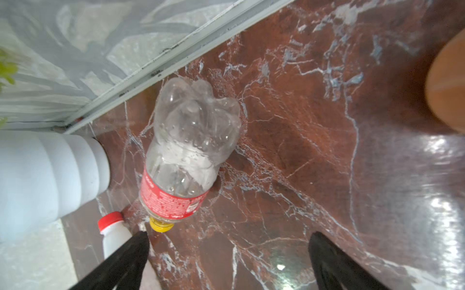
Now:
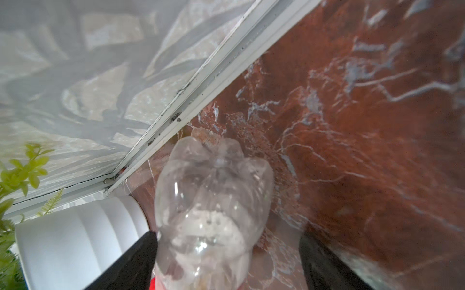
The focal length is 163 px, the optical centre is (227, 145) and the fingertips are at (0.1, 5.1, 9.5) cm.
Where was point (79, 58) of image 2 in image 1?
out of view
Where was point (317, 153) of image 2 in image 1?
[262, 102]
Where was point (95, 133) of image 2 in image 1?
[70, 63]
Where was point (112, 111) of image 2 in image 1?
[98, 45]
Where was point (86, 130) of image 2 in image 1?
[63, 56]
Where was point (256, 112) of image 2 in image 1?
[230, 70]
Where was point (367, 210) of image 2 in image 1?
[281, 138]
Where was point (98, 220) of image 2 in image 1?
[61, 148]
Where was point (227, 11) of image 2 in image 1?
out of view
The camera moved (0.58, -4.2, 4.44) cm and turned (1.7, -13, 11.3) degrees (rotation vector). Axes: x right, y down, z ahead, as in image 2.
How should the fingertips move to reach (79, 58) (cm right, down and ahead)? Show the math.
Same point in image 1: out of view, so can't triangulate
Depth by eye ≈ 11.1 cm
Right of the camera ≈ -10.1 cm
Down from the camera ≈ -5.5 cm
Offset = (right, down, depth) - fingertips = (-10.1, -5.5, 11.1) - (0.1, 5.1, 9.5) = (-10.2, -10.6, 1.6) cm
Would closing now pinch that exact spot? no
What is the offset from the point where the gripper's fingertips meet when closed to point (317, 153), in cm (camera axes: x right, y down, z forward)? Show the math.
Same point in image 1: (262, 102)
Lens distortion: small, but non-square pixels can throw off triangulation
Depth by eye ≈ 8.5 cm
Right of the camera = (x - centre x) · depth / focal length = (317 - 227) · 8.5 / 163 = 4.7 cm
Down from the camera = (y - centre y) · depth / focal length = (153 - 145) · 8.5 / 163 = 0.4 cm
Offset = (right, down, depth) - fingertips = (4.7, 0.4, 8.5) - (0.1, 5.1, 9.5) = (4.6, -4.7, -1.0) cm
Would closing now pinch that exact spot? no
